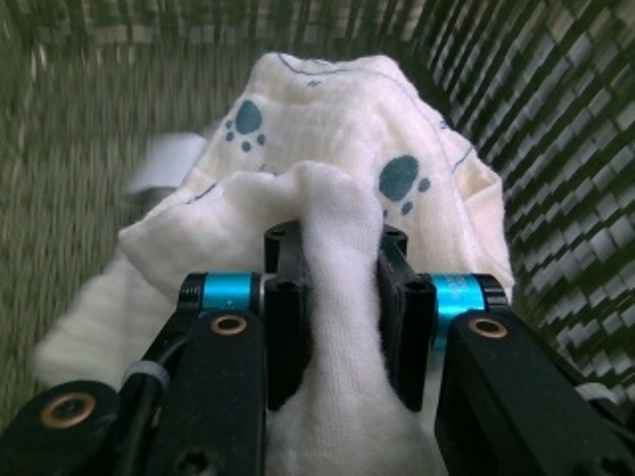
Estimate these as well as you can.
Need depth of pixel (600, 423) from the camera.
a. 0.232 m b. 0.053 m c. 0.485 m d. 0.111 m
b.
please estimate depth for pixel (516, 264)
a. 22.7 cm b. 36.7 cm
a.
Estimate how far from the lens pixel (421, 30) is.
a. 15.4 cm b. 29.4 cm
b.
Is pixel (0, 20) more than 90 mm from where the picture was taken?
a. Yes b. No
a.
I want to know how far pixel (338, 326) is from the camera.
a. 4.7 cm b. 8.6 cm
b.
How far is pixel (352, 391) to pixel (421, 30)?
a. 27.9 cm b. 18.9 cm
a.
